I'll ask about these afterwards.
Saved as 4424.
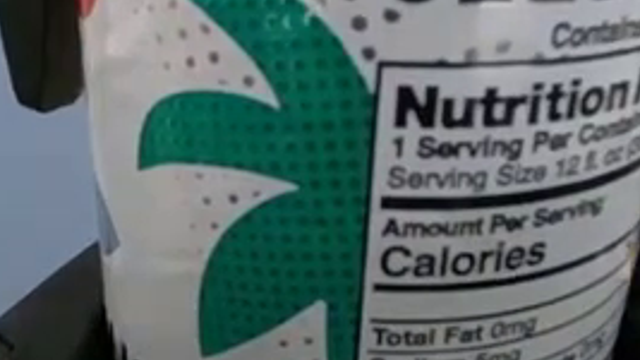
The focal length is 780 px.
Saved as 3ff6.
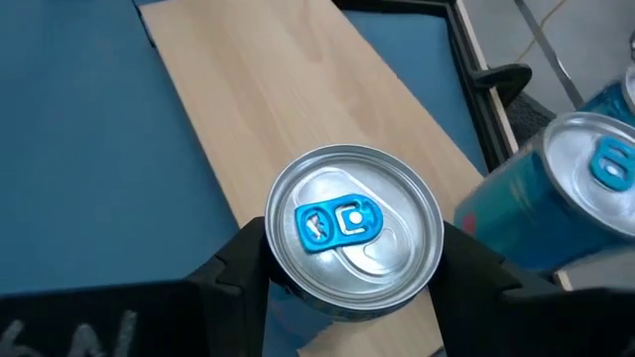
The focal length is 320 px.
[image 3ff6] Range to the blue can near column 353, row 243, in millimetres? 94
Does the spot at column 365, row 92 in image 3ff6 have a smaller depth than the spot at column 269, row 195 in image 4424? no
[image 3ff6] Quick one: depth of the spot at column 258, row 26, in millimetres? 315
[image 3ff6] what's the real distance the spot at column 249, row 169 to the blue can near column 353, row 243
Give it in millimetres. 164
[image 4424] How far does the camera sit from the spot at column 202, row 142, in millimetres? 63
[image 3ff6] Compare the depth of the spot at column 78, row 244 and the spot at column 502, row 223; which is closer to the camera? spot at column 502, row 223
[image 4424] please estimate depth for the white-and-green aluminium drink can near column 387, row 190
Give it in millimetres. 61
